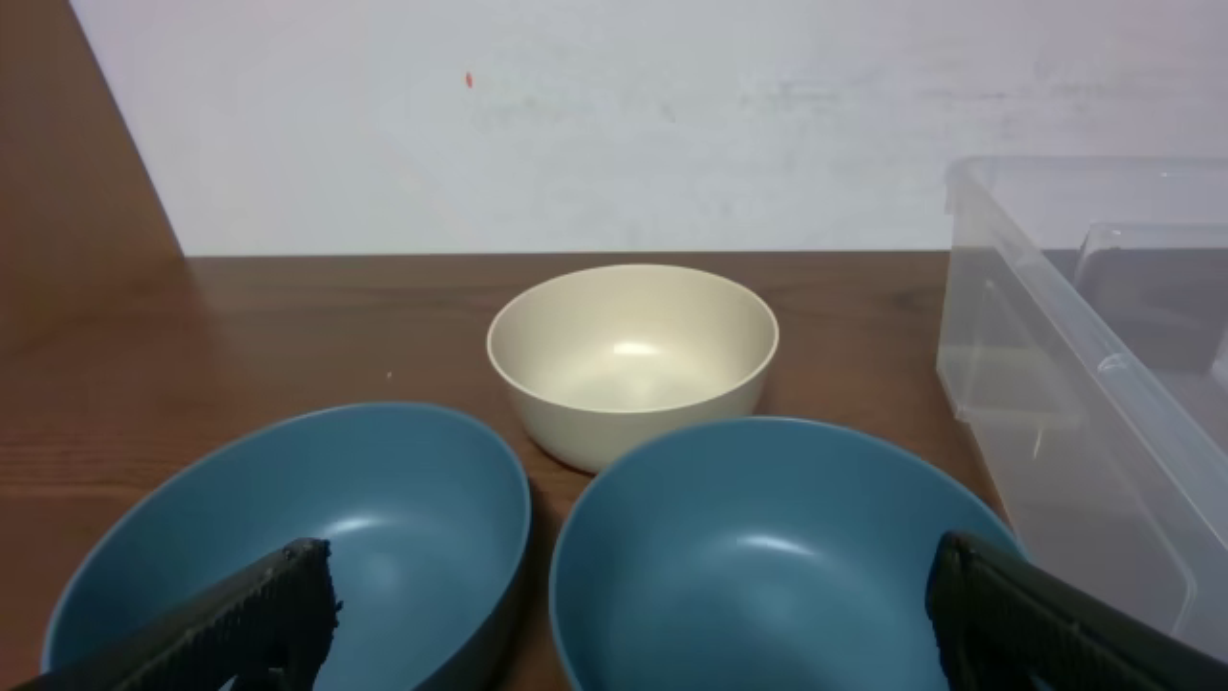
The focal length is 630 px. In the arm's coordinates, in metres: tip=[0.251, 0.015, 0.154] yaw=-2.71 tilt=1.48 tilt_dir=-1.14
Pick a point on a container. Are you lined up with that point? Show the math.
Container: pixel (1085, 309)
Going straight down, the gripper lands: below the image
Offset right in the image ~ 0.165 m
Offset up in the image ~ 0.131 m
Image right, in the arm's axes = (cos(yaw), sin(yaw)) = (cos(-2.71), sin(-2.71)) = (-0.908, -0.418)
Image up, in the arm's axes = (-sin(yaw), cos(yaw)) = (0.418, -0.908)
Move = offset right * image right + offset up * image up = 0.165 * (-0.908, -0.418) + 0.131 * (0.418, -0.908) = (-0.095, -0.188) m
Target = tip + move = (0.251, 0.015) + (-0.095, -0.188) = (0.156, -0.173) m
Distance to move = sqrt((-0.095)**2 + (-0.188)**2) = 0.211 m
Lined up (within 0.02 m)? 0.211 >= 0.02, so no
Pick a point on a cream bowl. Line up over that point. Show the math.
Cream bowl: pixel (634, 344)
Going straight down, the gripper lands: below the image
Offset right in the image ~ 0.007 m
Offset up in the image ~ 0.323 m
Image right, in the arm's axes = (cos(yaw), sin(yaw)) = (cos(-2.71), sin(-2.71)) = (-0.908, -0.418)
Image up, in the arm's axes = (-sin(yaw), cos(yaw)) = (0.418, -0.908)
Move = offset right * image right + offset up * image up = 0.007 * (-0.908, -0.418) + 0.323 * (0.418, -0.908) = (0.129, -0.296) m
Target = tip + move = (0.251, 0.015) + (0.129, -0.296) = (0.380, -0.281) m
Distance to move = sqrt(0.129**2 + (-0.296)**2) = 0.323 m
Lined up before moving (within 0.02 m)? 0.323 >= 0.02, so no
